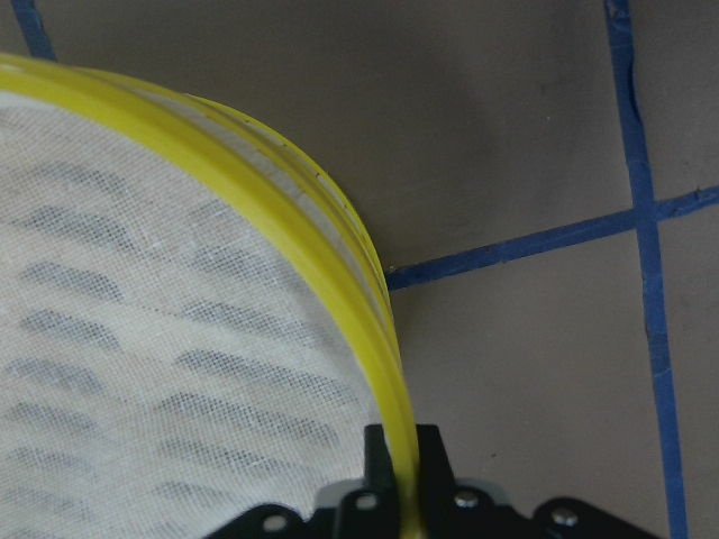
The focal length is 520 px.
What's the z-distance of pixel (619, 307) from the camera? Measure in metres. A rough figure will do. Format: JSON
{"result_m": 0.26}
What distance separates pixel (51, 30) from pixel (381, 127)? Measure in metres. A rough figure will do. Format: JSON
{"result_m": 0.15}
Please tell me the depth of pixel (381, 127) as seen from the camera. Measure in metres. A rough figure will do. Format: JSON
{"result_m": 0.23}
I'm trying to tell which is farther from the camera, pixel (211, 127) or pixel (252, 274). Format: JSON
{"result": "pixel (252, 274)"}
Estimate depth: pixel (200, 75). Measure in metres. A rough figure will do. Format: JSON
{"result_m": 0.23}
